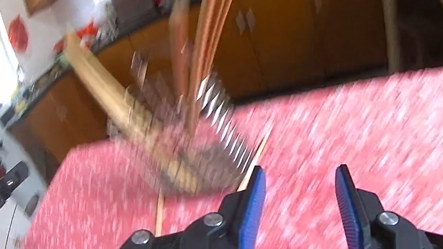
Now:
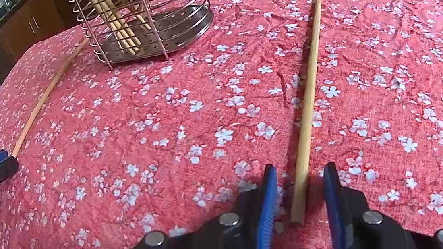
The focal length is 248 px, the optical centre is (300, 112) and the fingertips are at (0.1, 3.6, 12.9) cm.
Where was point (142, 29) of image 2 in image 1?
[188, 167]
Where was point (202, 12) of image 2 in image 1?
[237, 153]
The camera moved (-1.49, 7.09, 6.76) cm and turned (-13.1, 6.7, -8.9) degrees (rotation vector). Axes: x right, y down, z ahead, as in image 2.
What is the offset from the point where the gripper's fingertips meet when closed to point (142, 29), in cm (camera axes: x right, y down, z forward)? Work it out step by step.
In image 1: (188, 167)
Lens distortion: too large to triangulate
Depth by eye ≈ 21.6 cm
Right of the camera ≈ -17.0 cm
Down from the camera ≈ -8.9 cm
From the fingertips = (right, down, depth) − fingertips = (-17.0, -8.9, 21.6) − (0.1, 3.6, 12.9) = (-17.1, -12.5, 8.7) cm
Would closing now pinch that exact spot? no
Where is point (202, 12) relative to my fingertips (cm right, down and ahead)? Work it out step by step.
In image 1: (237, 153)
Lens distortion: too large to triangulate
Depth by eye ≈ 22.8 cm
Right of the camera ≈ -10.2 cm
Down from the camera ≈ -10.4 cm
From the fingertips = (right, down, depth) − fingertips = (-10.2, -10.4, 22.8) − (0.1, 3.6, 12.9) = (-10.3, -14.0, 9.9) cm
Would closing now pinch that exact spot? no
